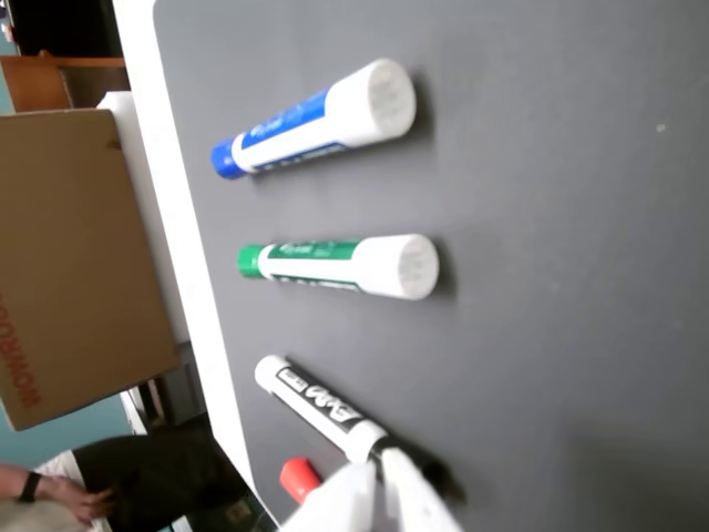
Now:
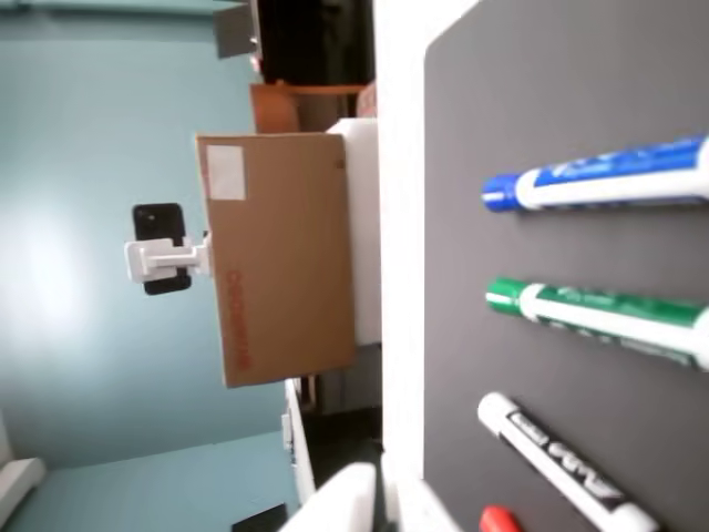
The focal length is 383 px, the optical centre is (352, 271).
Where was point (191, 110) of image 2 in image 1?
out of view
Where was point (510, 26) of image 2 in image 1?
out of view
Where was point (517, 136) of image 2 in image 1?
[238, 100]
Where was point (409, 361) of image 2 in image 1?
[214, 346]
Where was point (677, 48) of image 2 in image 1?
[320, 3]
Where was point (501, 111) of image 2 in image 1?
[221, 75]
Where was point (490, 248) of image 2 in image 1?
[243, 217]
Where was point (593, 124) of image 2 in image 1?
[282, 84]
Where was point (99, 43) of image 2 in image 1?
out of view
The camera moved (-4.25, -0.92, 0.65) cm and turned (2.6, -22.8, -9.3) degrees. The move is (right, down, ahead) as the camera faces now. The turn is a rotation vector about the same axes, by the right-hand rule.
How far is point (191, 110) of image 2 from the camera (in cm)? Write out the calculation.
In image 1: out of view, so can't triangulate
Depth: about 156.1 cm
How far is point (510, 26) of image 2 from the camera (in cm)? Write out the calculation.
In image 1: out of view, so can't triangulate
Depth: about 17.2 cm
